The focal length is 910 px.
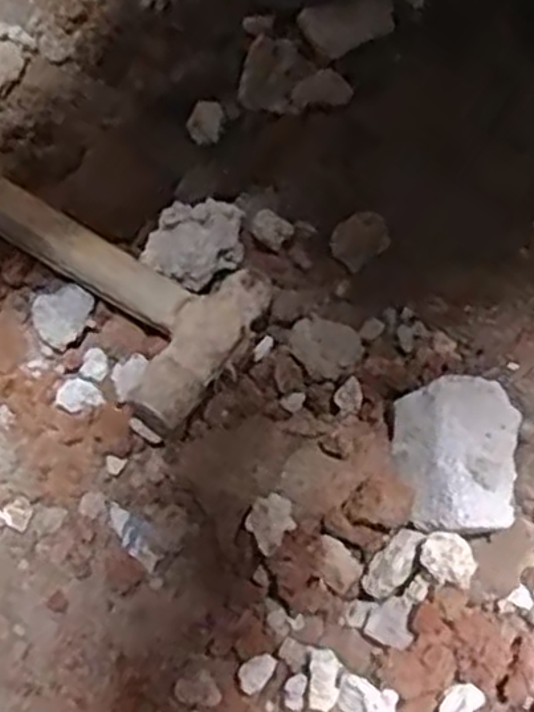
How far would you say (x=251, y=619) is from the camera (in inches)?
16.35

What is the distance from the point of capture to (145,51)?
1.809ft

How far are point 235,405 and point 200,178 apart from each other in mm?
140

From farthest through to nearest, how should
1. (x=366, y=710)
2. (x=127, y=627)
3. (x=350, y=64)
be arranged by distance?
(x=350, y=64), (x=127, y=627), (x=366, y=710)

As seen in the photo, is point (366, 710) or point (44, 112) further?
point (44, 112)

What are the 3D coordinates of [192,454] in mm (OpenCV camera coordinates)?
(-36, 48, 441)

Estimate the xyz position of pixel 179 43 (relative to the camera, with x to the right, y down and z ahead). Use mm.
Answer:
(-52, -186, 551)

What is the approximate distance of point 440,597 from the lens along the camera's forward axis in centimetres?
40.4

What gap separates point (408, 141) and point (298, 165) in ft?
0.216

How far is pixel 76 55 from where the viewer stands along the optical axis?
1.824ft

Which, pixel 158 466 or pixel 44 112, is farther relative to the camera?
pixel 44 112

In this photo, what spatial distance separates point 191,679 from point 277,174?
0.272 metres

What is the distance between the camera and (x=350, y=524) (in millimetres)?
415

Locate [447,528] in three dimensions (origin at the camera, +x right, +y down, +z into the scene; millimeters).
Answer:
(81, 78, 406)

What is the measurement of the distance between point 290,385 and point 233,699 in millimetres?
155

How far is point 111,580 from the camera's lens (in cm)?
43.6

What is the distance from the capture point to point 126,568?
435mm

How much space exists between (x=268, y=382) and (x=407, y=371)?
7.3 cm

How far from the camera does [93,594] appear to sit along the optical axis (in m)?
0.437

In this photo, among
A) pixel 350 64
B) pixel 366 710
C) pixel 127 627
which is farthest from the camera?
pixel 350 64

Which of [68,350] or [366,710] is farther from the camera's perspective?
[68,350]

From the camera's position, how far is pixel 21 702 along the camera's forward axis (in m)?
0.433

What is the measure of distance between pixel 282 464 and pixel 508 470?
0.106 meters
